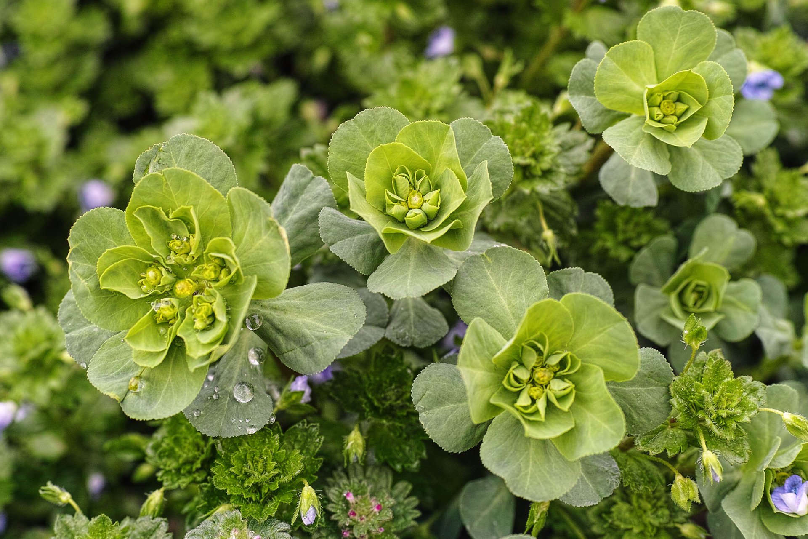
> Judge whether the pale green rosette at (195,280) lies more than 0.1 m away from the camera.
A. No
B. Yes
B. Yes
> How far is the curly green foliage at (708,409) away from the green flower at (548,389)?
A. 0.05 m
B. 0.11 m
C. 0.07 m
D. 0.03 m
D. 0.03 m
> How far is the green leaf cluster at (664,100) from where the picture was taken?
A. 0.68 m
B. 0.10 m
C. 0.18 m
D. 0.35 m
C. 0.18 m
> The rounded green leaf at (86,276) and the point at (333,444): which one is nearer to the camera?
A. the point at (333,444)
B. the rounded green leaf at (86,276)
B. the rounded green leaf at (86,276)
